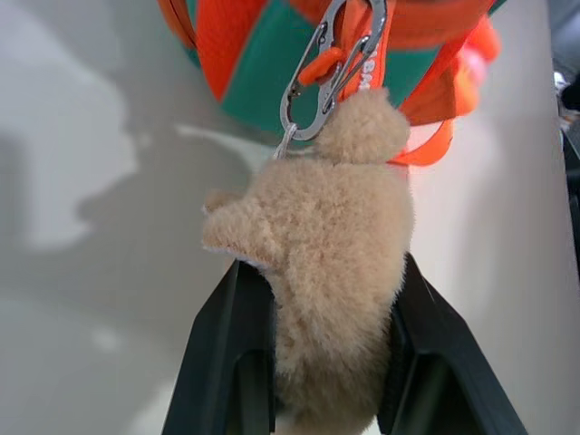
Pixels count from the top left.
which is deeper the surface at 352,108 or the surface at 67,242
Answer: the surface at 67,242
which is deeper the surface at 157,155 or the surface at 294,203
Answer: the surface at 157,155
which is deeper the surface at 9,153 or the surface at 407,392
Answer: the surface at 9,153
